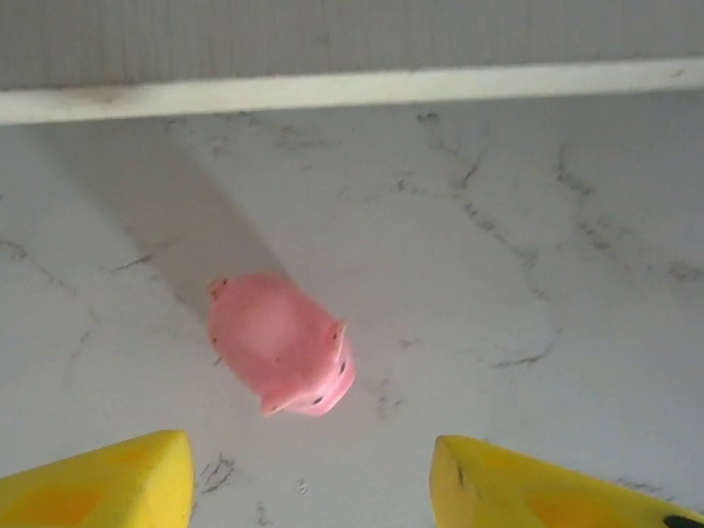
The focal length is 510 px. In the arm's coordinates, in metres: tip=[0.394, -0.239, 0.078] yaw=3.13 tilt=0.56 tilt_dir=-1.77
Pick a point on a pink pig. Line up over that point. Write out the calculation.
Pink pig: pixel (279, 344)
Spot straight below the gripper: (295, 415)
Error right in the picture ≈ -0.004 m
Error up in the picture ≈ 0.020 m
Picture right, in the arm's axes = (cos(yaw), sin(yaw)) = (cos(3.13), sin(3.13)) = (-1.000, 0.012)
Picture up, in the arm's axes = (-sin(yaw), cos(yaw)) = (-0.012, -1.000)
Move = error right × picture right + error up × picture up = -0.004 × (-1.000, 0.012) + 0.020 × (-0.012, -1.000) = (0.004, -0.020) m
New position = tip + move = (0.394, -0.239) + (0.004, -0.020) = (0.398, -0.259) m
Distance to move = √(0.004² + (-0.020)²) = 0.02040 m
Lined up to begin with (within 0.02 m)? 0.02040 ≥ 0.02, so no
